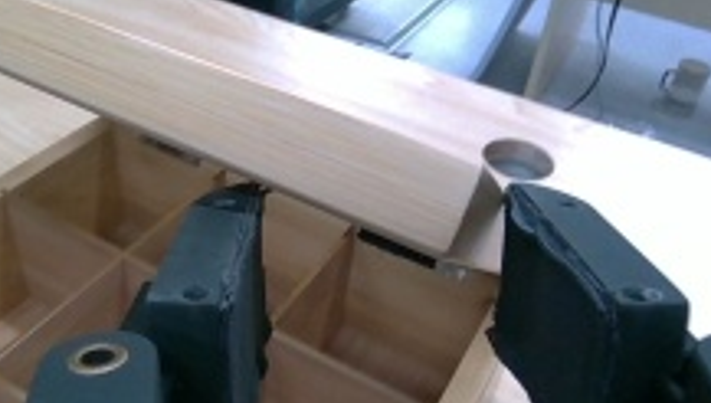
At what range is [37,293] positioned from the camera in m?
0.339

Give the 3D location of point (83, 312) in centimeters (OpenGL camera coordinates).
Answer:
(-10.5, -4.3, -27.2)

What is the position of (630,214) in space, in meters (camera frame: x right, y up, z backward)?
(0.177, -0.008, -0.467)

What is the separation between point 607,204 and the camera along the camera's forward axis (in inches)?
18.63

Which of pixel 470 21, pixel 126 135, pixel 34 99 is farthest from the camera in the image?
pixel 470 21

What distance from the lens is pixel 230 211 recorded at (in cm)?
7.9

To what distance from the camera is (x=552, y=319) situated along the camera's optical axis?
3.22 inches

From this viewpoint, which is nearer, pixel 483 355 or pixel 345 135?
pixel 345 135

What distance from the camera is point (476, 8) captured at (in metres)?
2.338

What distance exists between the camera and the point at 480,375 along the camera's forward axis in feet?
0.849

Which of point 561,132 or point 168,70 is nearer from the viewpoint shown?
point 168,70

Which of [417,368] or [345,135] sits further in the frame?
[417,368]

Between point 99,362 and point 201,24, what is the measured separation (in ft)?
1.918

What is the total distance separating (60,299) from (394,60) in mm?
360

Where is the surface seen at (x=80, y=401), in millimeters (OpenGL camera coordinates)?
(-23, -17, -60)

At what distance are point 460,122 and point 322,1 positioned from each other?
1581 mm

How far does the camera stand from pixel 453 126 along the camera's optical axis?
0.527 m

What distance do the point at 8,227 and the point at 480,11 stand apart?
2.179m

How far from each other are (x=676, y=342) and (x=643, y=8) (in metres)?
1.704

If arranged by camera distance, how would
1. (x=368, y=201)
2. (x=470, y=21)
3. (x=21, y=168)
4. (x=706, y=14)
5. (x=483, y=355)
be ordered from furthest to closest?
(x=470, y=21) > (x=706, y=14) > (x=21, y=168) > (x=483, y=355) > (x=368, y=201)

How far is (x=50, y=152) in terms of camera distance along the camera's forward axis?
13.16 inches

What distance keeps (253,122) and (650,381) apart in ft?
0.162

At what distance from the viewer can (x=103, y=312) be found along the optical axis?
0.282 metres
